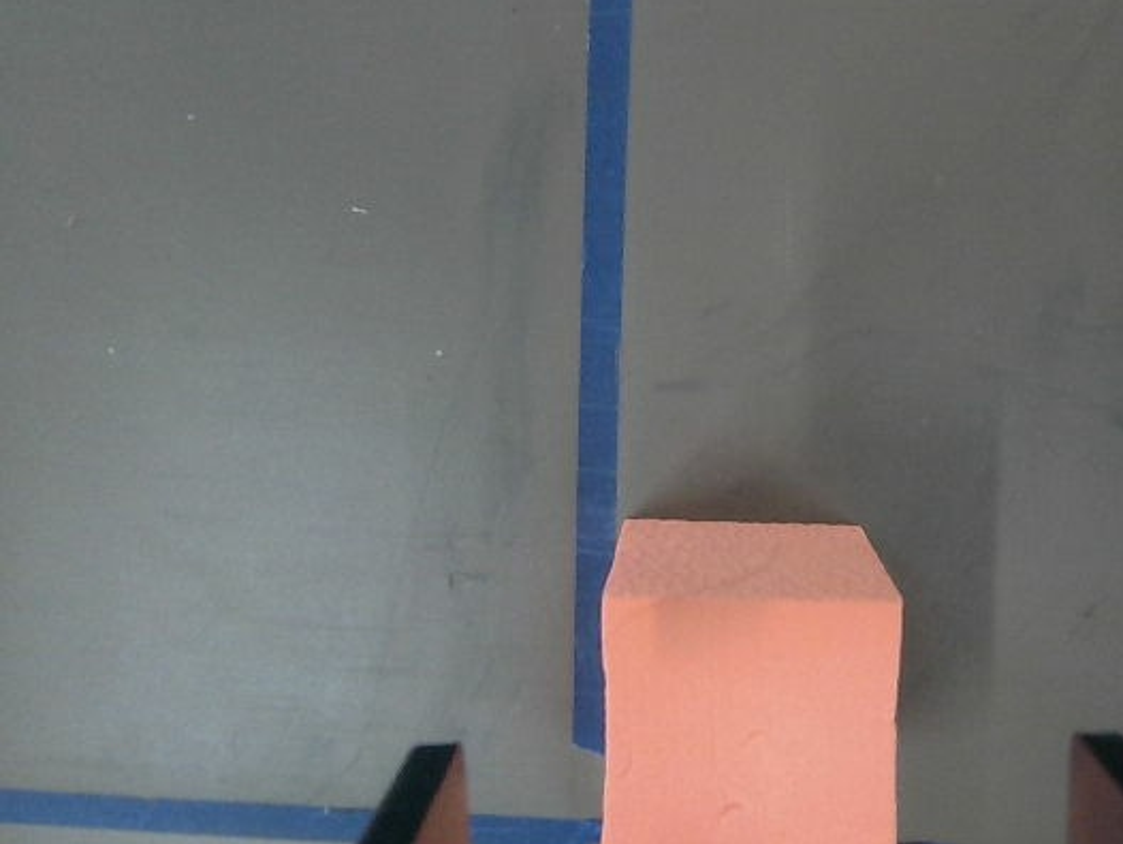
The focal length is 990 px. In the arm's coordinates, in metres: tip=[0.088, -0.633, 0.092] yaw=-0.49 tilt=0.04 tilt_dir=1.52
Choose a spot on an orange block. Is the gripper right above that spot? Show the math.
Orange block: pixel (752, 635)
Going straight down, the gripper lands at: (753, 689)
Gap right in the image ~ 0.000 m
Gap up in the image ~ 0.010 m
Image right, in the arm's axes = (cos(yaw), sin(yaw)) = (cos(-0.49), sin(-0.49)) = (0.882, -0.471)
Image up, in the arm's axes = (-sin(yaw), cos(yaw)) = (0.471, 0.882)
Move = gap right * image right + gap up * image up = 0.000 * (0.882, -0.471) + 0.010 * (0.471, 0.882) = (0.005, 0.009) m
Target = tip + move = (0.088, -0.633) + (0.005, 0.009) = (0.093, -0.624) m
Length of the move = sqrt(0.005**2 + 0.009**2) = 0.010 m
Lined up (within 0.02 m)? 0.010 < 0.02, so yes
